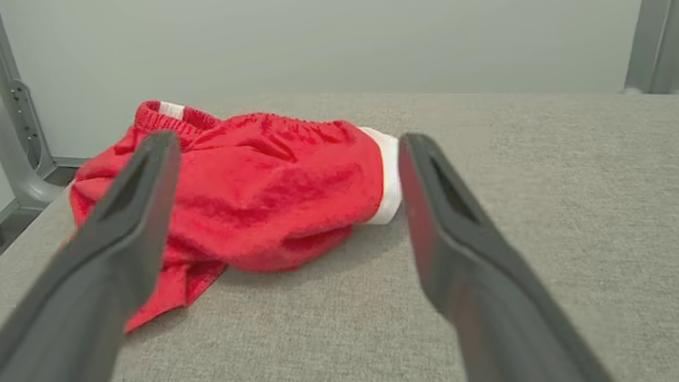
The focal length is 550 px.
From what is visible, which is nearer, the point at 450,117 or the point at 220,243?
the point at 220,243

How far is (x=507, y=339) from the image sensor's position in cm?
7.5

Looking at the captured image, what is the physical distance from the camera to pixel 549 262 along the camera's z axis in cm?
30.5

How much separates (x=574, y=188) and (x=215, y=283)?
0.224 meters

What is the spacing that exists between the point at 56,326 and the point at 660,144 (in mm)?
421

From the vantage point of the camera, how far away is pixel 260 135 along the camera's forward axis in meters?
0.333

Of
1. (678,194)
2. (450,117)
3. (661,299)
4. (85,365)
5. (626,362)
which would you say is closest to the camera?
(85,365)

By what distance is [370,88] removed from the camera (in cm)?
81.5

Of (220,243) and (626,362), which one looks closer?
(626,362)

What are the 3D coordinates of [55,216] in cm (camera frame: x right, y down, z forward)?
(-20.6, 2.0, 37.8)

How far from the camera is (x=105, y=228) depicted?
78 mm

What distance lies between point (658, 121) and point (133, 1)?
68.8cm

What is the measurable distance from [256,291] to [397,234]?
0.287ft

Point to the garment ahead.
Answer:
[281,150]

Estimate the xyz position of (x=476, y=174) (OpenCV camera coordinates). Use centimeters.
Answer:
(8.9, -1.2, 37.2)

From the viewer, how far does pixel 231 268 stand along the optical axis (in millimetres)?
310

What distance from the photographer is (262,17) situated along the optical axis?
767 millimetres

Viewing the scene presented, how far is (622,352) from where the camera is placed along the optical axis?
26.3cm
